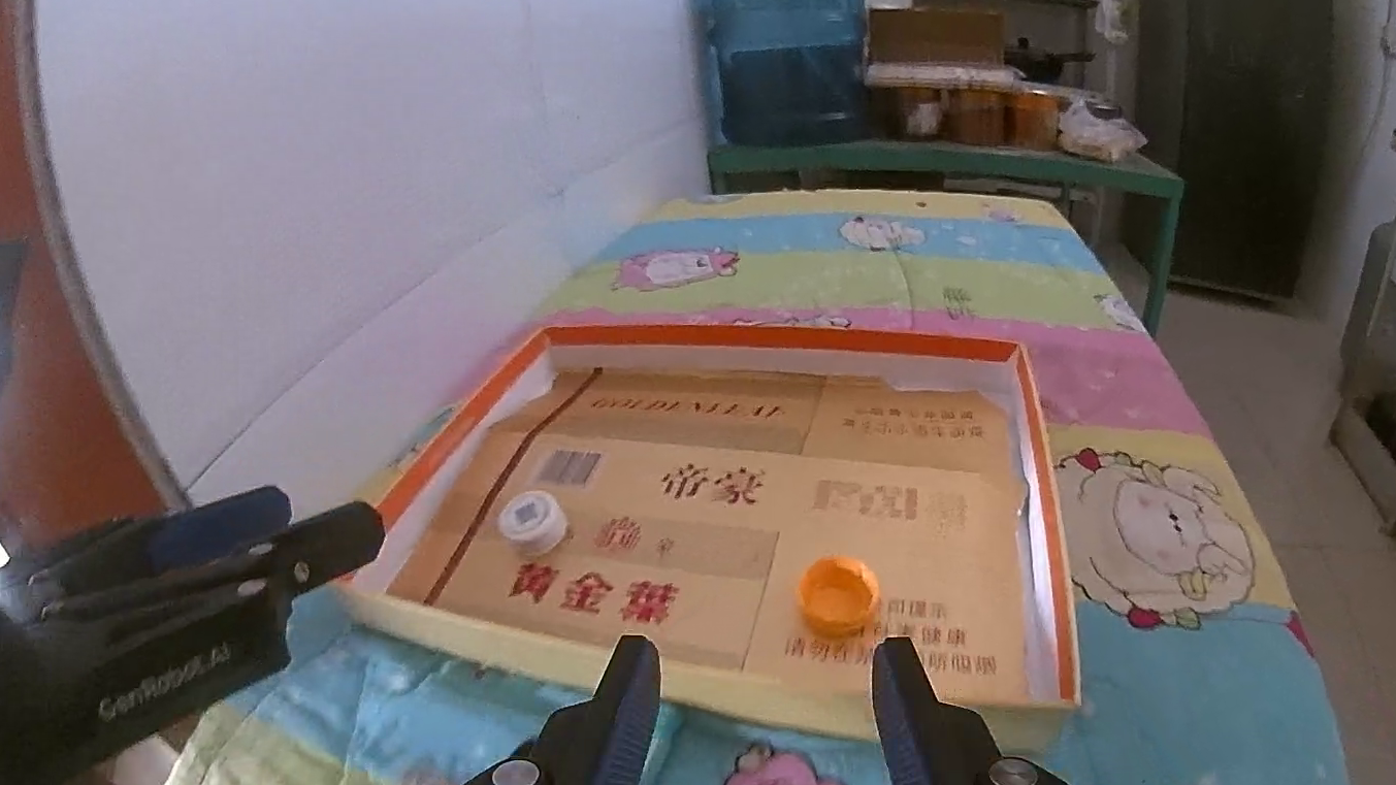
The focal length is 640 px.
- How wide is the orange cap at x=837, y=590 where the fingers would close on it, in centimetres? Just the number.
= 3.2
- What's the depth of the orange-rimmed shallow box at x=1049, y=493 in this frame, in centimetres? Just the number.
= 23.9
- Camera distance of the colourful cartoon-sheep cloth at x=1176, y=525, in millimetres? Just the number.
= 259
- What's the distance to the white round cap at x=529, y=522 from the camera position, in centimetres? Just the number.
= 27.1
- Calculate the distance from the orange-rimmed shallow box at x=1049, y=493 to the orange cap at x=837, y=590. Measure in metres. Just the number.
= 0.094
